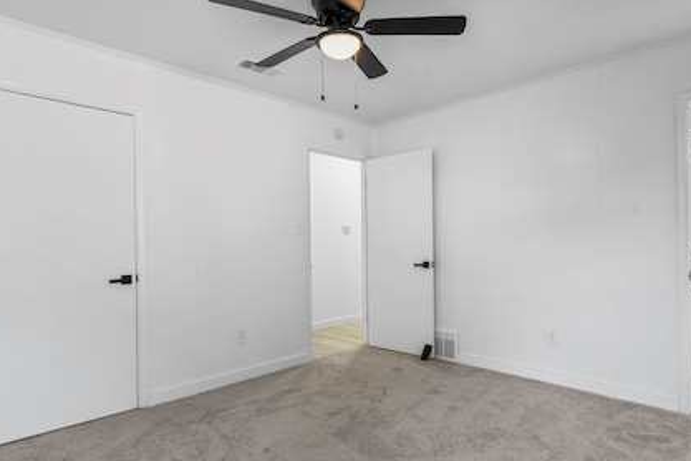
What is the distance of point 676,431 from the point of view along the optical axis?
2631 mm

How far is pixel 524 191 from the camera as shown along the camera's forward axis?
3798 mm

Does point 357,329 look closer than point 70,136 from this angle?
No

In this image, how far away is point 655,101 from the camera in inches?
122

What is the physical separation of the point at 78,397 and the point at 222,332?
3.52ft

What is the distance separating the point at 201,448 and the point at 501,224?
2.94 metres

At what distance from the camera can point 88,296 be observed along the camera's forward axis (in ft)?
9.81

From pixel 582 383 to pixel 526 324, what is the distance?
61 cm

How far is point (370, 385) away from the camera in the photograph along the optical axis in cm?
358

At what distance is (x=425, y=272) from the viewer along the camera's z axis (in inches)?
174

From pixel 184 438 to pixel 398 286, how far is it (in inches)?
102

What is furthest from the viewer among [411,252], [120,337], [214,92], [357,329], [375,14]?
[357,329]

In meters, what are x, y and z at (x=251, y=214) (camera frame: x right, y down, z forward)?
(-0.82, -0.13, 3.91)

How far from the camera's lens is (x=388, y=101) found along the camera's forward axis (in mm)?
4261

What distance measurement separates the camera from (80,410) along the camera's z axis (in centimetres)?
293

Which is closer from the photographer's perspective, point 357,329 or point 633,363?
point 633,363

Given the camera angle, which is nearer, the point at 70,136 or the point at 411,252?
the point at 70,136

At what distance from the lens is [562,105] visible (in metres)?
3.55

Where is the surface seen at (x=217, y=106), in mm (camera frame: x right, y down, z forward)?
(-1043, -1010, 3720)

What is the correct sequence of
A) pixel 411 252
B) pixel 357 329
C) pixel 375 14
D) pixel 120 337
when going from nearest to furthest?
pixel 375 14
pixel 120 337
pixel 411 252
pixel 357 329

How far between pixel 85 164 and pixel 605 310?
3.85 meters

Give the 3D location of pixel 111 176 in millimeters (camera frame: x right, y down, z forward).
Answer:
(-1611, -367, 3129)

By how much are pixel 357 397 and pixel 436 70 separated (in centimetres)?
259
